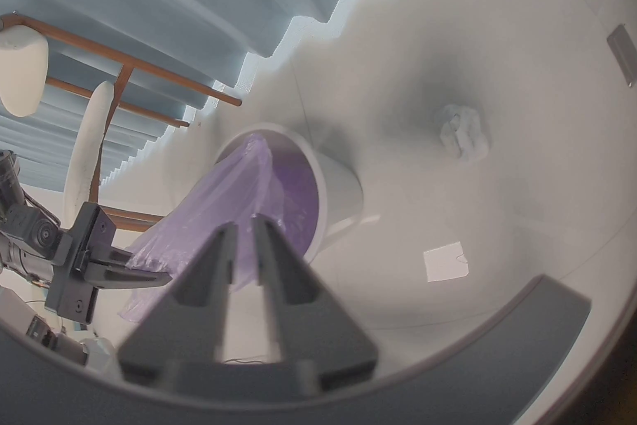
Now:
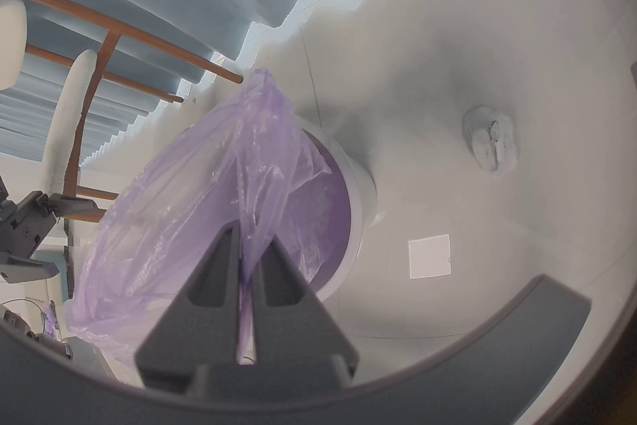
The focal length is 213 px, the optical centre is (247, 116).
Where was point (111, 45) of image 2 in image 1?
[125, 77]
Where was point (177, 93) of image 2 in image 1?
[183, 118]
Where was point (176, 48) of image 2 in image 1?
[182, 78]
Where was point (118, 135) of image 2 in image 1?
[129, 160]
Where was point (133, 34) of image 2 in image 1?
[143, 67]
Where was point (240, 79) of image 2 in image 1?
[239, 102]
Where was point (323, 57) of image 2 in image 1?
[310, 78]
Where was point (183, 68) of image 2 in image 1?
[188, 95]
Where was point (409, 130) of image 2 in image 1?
[386, 135]
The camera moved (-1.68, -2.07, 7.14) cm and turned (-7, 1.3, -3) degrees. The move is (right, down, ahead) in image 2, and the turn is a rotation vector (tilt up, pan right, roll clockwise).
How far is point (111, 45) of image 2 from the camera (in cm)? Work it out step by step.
Match in image 1: (125, 77)
Lens distortion: too large to triangulate
Depth: about 41.4 cm
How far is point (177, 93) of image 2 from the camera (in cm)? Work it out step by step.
Match in image 1: (183, 118)
Lens distortion: small
Corrected for the turn = (183, 118) rotated by (7, -1.3, 3) degrees = (178, 88)
Parallax in y = 88 - 93 = -5 px, too small to triangulate
Depth: about 89.9 cm
